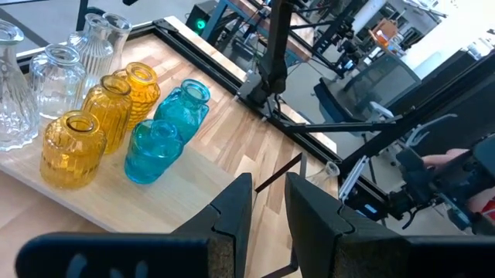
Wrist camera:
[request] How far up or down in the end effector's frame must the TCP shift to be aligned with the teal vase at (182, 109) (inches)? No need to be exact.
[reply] Shift 1 in down.
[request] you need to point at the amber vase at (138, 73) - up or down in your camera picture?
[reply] The gripper should go up.
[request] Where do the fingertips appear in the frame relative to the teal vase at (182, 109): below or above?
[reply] In the frame, the fingertips are below the teal vase at (182, 109).
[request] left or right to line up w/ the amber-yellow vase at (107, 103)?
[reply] The amber-yellow vase at (107, 103)? left.
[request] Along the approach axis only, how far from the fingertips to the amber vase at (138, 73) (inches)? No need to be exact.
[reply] That'd be 11 in.
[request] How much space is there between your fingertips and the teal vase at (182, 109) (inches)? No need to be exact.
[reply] About 11 in.
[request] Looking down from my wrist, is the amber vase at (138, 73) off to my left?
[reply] yes
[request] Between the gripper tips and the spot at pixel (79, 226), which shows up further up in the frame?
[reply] The gripper tips are further up in the frame.
